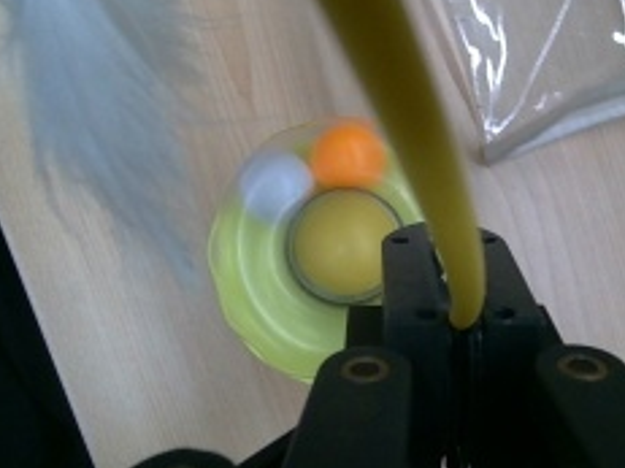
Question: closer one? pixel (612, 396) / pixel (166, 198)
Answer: pixel (612, 396)

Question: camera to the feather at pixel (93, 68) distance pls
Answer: roughly 280 millimeters

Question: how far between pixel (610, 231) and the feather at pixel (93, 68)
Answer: roughly 276 millimeters

